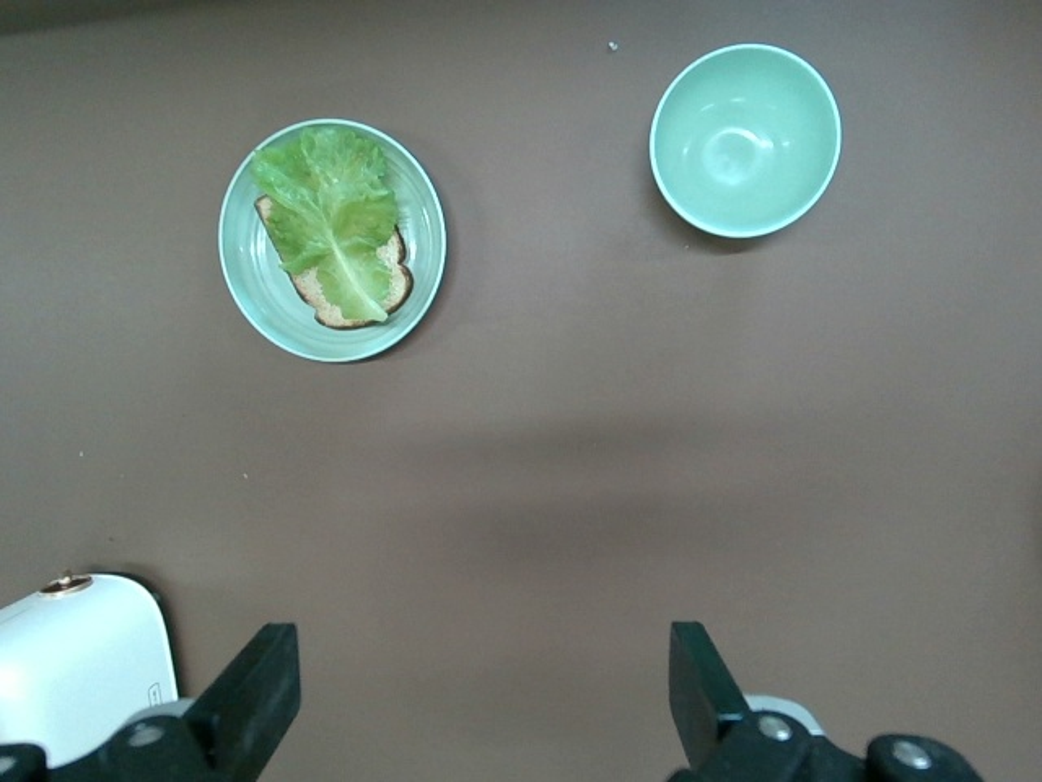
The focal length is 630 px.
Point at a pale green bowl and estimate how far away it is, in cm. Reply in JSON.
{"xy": [746, 134], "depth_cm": 48.9}
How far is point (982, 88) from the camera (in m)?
0.480
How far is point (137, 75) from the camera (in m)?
0.561
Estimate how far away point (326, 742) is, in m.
0.618
